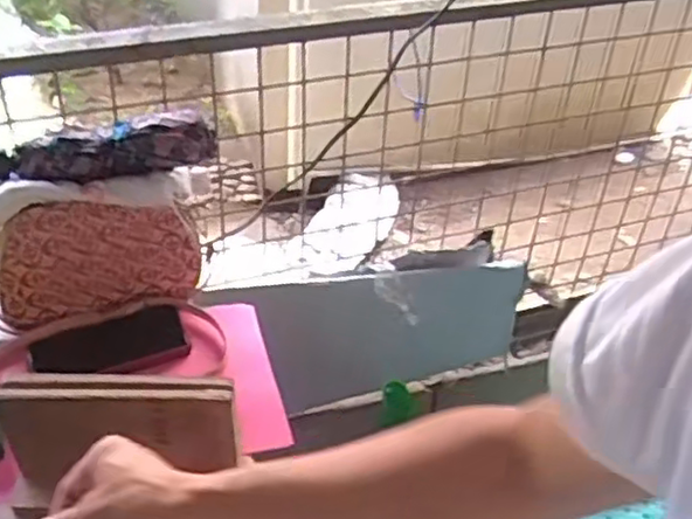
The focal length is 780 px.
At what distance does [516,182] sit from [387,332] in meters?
0.311

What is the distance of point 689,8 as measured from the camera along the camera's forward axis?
3.860 ft

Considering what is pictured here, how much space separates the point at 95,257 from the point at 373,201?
0.433 meters

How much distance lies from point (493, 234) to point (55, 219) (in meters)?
0.724

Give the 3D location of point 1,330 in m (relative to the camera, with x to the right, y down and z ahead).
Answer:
(-0.392, 0.081, 0.876)

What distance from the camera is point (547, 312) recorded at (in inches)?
56.92

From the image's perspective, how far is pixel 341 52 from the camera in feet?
3.140

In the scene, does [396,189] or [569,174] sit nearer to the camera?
[396,189]

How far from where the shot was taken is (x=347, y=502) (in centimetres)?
46.7

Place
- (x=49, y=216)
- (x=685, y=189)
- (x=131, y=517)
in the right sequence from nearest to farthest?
1. (x=131, y=517)
2. (x=49, y=216)
3. (x=685, y=189)

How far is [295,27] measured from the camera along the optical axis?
88.6 centimetres

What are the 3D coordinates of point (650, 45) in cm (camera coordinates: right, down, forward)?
(45.1, -31.8, 118.6)

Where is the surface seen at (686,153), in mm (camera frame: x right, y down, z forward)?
(596, -186, 1404)

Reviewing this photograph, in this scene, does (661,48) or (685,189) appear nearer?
(661,48)

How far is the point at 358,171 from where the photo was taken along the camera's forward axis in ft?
3.528

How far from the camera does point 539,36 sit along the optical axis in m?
1.085

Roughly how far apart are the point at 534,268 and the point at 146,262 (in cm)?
74.9

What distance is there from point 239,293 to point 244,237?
0.089m

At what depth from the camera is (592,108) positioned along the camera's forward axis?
1.210 meters

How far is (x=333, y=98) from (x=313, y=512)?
63.2cm

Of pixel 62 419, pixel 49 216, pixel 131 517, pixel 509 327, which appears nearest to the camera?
pixel 131 517

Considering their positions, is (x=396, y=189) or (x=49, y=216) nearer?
(x=49, y=216)

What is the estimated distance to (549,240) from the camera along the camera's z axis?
4.466 feet
